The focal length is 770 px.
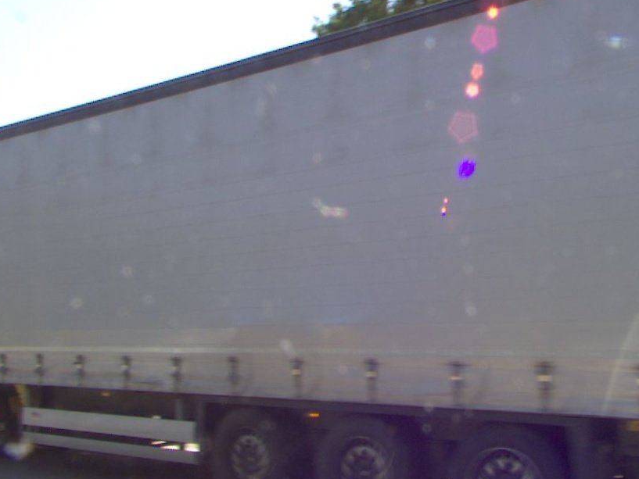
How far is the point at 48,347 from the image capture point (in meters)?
9.01

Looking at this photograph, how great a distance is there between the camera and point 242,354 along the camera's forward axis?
698cm

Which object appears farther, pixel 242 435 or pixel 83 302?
pixel 83 302

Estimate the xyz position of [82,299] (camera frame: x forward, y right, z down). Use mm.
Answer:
(8663, -2545, 644)

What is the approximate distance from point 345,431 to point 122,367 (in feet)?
8.56

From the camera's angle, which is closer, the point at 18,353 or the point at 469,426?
the point at 469,426

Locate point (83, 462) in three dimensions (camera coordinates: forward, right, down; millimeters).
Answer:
(10242, -3092, 2837)

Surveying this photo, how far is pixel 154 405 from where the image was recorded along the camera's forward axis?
8.68m

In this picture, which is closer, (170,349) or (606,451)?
(606,451)

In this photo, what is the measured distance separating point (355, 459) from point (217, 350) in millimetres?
1788

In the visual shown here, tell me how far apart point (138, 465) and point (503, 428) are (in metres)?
5.79

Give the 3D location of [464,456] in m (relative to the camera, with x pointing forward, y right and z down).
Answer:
(5.93, 1.17, 1.66)

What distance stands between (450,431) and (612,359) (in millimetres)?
1780

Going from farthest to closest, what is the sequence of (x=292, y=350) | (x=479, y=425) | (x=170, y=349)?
(x=170, y=349) > (x=292, y=350) > (x=479, y=425)

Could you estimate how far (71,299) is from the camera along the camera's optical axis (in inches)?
347

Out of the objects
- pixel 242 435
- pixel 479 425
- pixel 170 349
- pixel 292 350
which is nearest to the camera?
pixel 479 425

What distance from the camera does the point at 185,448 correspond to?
9257mm

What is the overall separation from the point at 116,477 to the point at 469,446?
4.79 meters

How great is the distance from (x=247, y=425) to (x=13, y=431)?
455 centimetres

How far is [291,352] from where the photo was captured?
21.7 ft

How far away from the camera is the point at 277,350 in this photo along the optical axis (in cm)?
670

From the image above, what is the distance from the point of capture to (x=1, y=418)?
1014cm

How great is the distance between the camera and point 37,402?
1048cm
